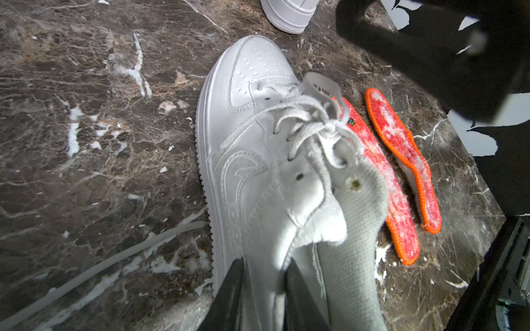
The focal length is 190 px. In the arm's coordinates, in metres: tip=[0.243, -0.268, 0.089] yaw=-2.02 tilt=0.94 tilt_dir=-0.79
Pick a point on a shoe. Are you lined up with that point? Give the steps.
Shoe: at (257, 143)
Going straight down, the gripper lands at: (260, 265)
Gap right in the picture: about 0.000 m
Gap up in the picture: about 0.069 m
Picture right, in the arm's axes = (cos(yaw), sin(yaw)) = (cos(-2.02), sin(-2.02)) = (-0.434, -0.901)
Picture up, in the arm's axes = (-sin(yaw), cos(yaw)) = (0.901, -0.434)
Move = gap right * picture right + gap up * picture up = 0.000 * (-0.434, -0.901) + 0.069 * (0.901, -0.434) = (0.062, -0.030) m
Target = tip + move = (0.243, -0.268) + (0.062, -0.030) = (0.305, -0.298) m
Length of the move = sqrt(0.062^2 + (-0.030)^2) = 0.069 m
Lined up (within 0.02 m)? 0.069 >= 0.02, so no
